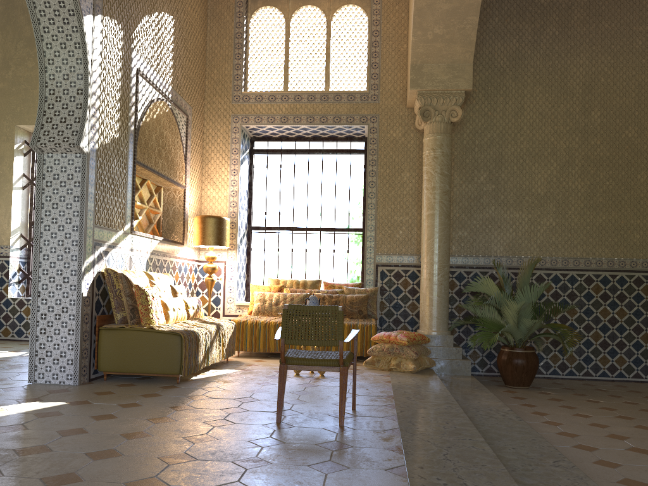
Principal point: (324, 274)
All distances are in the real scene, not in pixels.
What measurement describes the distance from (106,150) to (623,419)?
8364 mm

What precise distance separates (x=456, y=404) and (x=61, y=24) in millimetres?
7065

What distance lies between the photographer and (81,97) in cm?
752

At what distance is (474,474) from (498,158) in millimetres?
9034

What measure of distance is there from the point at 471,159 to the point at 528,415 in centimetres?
594

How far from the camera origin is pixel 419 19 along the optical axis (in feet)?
34.4

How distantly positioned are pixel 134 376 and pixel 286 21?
343 inches

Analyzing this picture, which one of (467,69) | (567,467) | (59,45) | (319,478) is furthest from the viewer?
(467,69)

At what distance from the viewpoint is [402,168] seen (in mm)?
12114

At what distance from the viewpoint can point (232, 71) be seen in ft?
41.1

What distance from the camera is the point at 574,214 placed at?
38.5 feet

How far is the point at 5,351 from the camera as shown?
10.8 m

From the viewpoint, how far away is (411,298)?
12.0 meters

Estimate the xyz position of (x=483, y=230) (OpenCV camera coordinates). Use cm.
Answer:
(339, -94, 1190)

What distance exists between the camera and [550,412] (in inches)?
327

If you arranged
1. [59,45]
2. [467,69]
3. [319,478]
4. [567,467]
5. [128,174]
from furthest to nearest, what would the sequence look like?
[467,69]
[128,174]
[59,45]
[567,467]
[319,478]

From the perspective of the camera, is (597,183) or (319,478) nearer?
(319,478)

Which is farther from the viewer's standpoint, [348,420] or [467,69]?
[467,69]

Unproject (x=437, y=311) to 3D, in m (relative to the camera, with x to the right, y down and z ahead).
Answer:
(2.24, 0.74, 11.04)

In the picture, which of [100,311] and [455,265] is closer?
[100,311]

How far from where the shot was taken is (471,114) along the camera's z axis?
12014 mm

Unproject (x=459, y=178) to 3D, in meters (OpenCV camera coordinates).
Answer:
(2.90, -2.06, 11.99)

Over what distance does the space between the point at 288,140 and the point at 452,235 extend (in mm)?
4510
